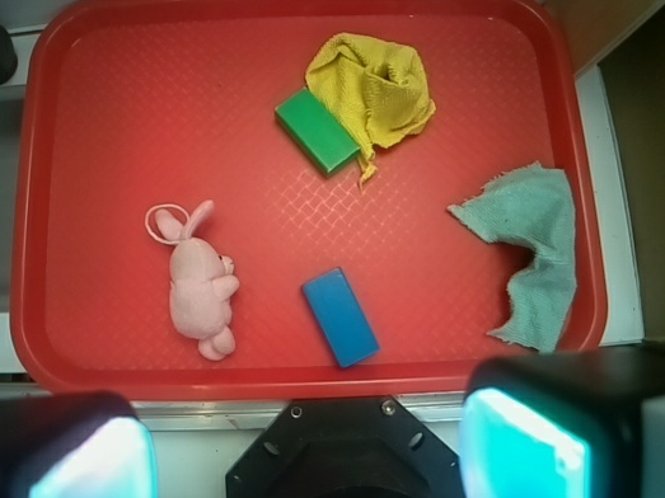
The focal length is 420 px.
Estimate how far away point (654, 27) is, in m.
0.27
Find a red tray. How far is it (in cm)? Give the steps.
Location: (113, 80)
Opposite edges: (16, 198), (589, 186)
Span in the image = sqrt((589 - 16)**2 + (198 - 186)**2) = 573 px
True span ~ 40.7 cm
Depth = focal length * true span / span in the image = 420 * 40.7 / 573 = 29.8 cm
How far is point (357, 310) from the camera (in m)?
0.28
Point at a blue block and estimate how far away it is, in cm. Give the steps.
Location: (340, 316)
Opposite edges: (320, 276), (361, 361)
Span in the image = sqrt((361 - 320)**2 + (361 - 276)**2) = 94 px
True span ~ 6.2 cm
Depth = focal length * true span / span in the image = 420 * 6.2 / 94 = 27.7 cm
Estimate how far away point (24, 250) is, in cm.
27.7
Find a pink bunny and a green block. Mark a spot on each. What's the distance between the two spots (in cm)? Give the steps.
Pink bunny: pixel (198, 283), depth ~ 25.8 cm
Green block: pixel (318, 130), depth ~ 28.9 cm
Difference across the image ~ 12.7 cm
Depth difference = 28.9 - 25.8 = 3.1 cm
Total distance = sqrt(difference across the image**2 + depth difference**2) = sqrt(12.7**2 + 3.1**2) = 13.1 cm
